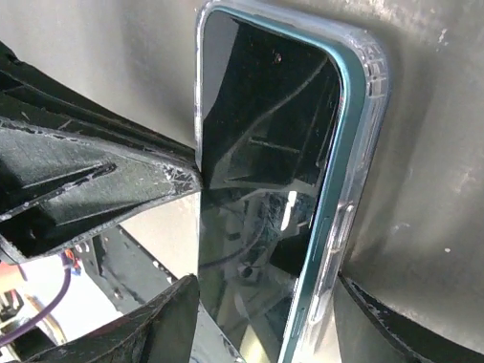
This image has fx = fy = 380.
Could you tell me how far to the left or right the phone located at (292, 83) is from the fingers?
0.8 cm to the right, approximately.
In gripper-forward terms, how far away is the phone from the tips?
2.1 cm forward.
